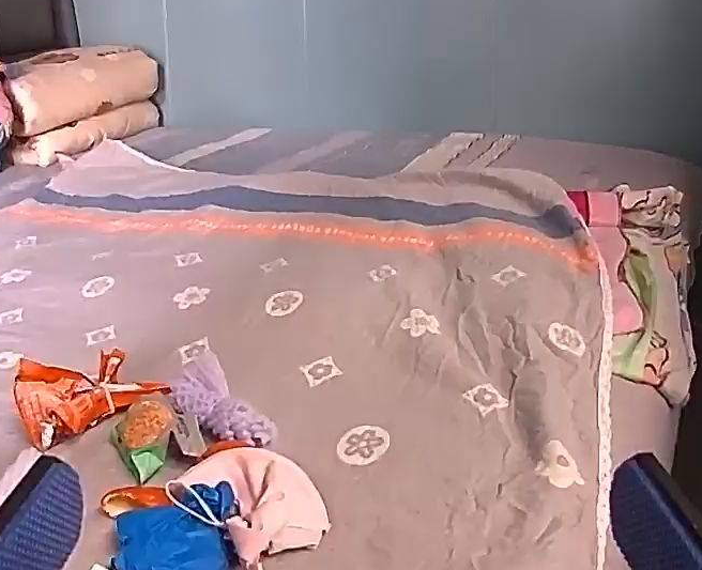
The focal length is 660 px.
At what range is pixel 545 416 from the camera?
0.503 meters

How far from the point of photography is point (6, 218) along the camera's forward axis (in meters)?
1.091

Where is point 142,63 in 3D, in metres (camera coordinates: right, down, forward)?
(-0.724, -0.768, 2.117)

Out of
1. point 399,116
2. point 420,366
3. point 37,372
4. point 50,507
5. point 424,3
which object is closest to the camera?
point 50,507

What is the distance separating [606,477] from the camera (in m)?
0.462

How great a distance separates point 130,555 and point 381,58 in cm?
170.1

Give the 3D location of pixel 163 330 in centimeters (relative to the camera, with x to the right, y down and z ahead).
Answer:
(-21.3, 5.3, 72.6)

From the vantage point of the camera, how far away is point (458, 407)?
55.4 cm

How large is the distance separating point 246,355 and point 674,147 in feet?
4.432

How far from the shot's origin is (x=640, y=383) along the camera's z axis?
58.3cm

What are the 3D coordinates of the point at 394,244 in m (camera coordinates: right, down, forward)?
(0.058, -0.055, 0.882)

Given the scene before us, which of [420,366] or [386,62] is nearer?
[420,366]

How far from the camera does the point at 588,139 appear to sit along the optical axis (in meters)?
1.642

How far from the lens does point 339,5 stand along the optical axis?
1.842 meters

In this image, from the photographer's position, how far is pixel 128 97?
2064 millimetres

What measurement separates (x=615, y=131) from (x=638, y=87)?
0.441 ft

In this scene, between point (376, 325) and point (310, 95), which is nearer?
point (376, 325)

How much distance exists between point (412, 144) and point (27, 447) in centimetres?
134.8

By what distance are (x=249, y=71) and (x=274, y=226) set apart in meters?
1.276

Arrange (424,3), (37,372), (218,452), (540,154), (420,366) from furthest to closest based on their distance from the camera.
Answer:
(424,3)
(540,154)
(420,366)
(37,372)
(218,452)

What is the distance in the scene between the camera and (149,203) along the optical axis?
1.120 m

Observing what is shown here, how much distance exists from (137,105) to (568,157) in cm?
146.0
